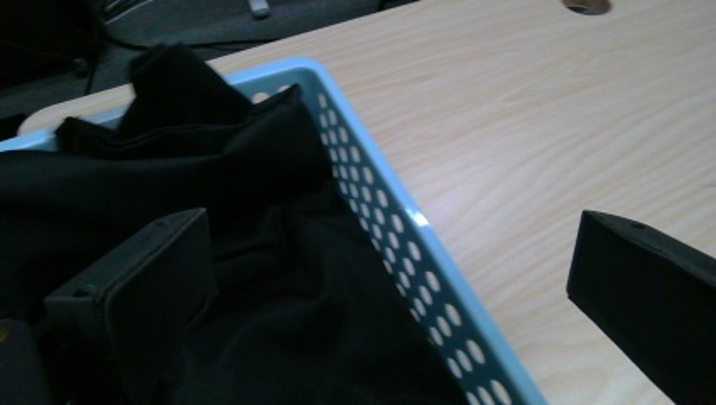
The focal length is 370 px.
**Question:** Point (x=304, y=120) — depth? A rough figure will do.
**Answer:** 202 millimetres

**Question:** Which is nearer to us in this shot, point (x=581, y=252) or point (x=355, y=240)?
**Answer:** point (x=581, y=252)

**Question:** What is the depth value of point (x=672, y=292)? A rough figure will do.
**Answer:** 66 millimetres

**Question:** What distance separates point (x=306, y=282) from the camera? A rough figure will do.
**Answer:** 210 millimetres

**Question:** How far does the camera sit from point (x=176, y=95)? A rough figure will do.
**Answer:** 166 millimetres

